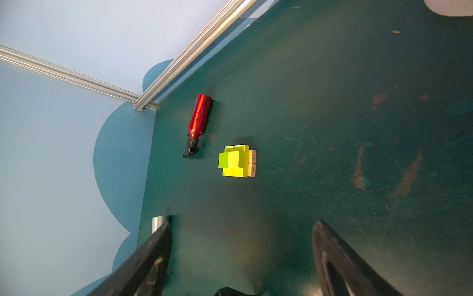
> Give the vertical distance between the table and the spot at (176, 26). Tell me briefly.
It's 0.126 m up.
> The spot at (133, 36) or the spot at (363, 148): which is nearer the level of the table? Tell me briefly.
It's the spot at (363, 148).
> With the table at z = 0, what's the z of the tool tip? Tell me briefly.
I'd estimate 0.198 m.
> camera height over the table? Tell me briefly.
The camera is at 0.273 m.
